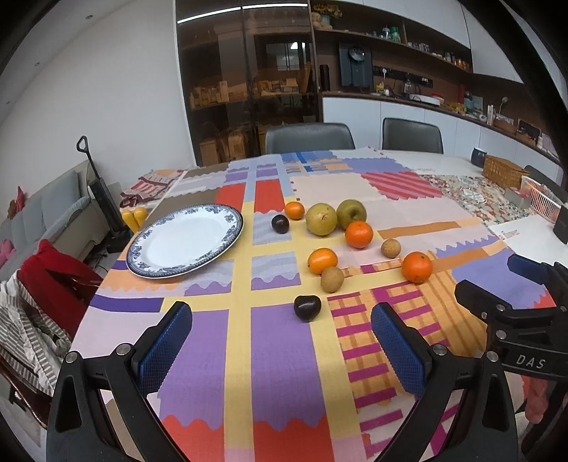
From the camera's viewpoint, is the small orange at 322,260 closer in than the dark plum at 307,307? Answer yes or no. No
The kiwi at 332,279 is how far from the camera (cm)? Approximately 23.4 cm
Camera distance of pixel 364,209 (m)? Approximately 0.319 m
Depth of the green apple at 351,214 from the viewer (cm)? Approximately 31.5 cm
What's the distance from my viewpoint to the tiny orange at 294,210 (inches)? Approximately 14.4 in
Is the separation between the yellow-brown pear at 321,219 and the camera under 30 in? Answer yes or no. Yes
